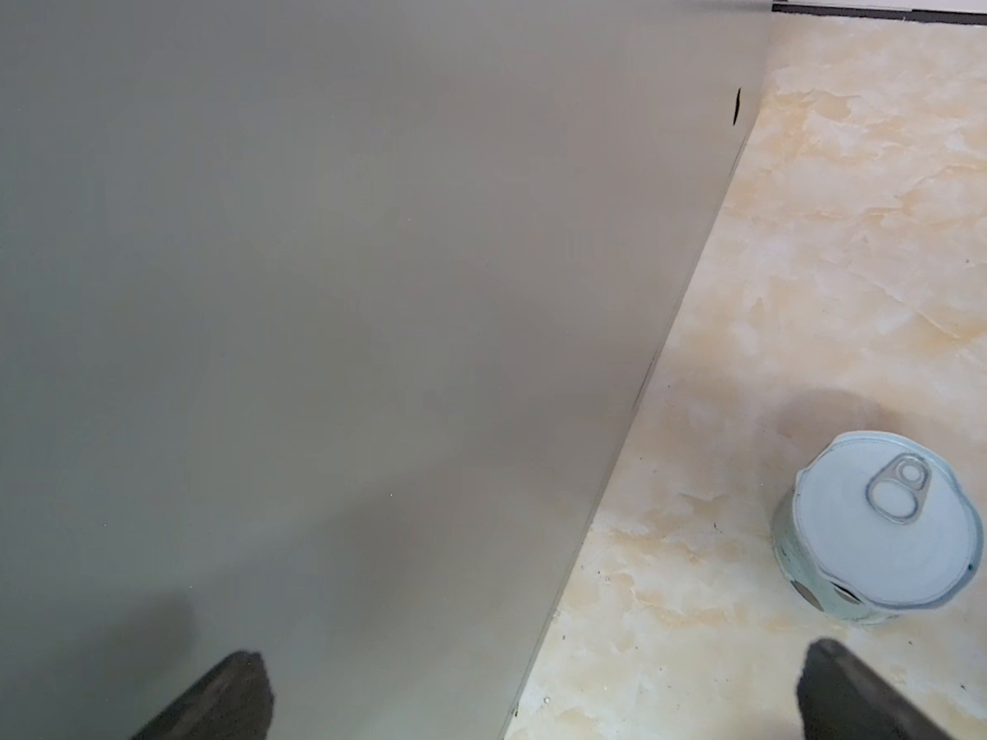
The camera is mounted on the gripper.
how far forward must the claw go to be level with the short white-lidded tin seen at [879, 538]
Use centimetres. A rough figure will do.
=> 12
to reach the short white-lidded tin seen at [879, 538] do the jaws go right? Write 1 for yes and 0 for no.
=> 1
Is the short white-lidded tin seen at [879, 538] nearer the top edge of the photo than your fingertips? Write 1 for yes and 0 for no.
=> 1
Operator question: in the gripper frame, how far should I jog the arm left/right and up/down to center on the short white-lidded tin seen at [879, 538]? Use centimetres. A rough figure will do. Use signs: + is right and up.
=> [16, -9]
